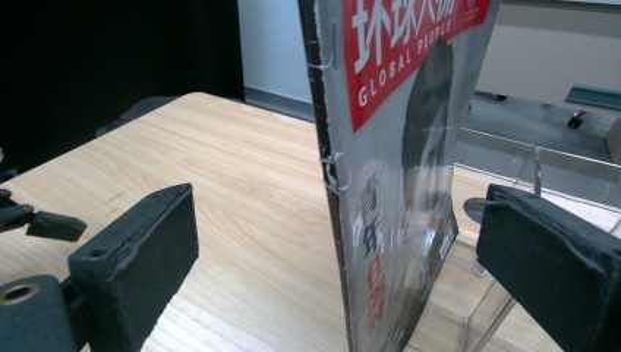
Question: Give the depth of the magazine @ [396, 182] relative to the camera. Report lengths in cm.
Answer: I'd estimate 15 cm.

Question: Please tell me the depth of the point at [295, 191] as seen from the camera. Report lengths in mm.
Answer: The camera is 400 mm from the point at [295, 191].

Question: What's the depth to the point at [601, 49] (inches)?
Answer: Roughly 42 in from the viewpoint.

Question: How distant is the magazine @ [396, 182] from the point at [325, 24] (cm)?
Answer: My estimate is 9 cm.

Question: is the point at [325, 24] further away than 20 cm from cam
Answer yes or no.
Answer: no

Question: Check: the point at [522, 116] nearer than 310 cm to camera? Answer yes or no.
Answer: yes

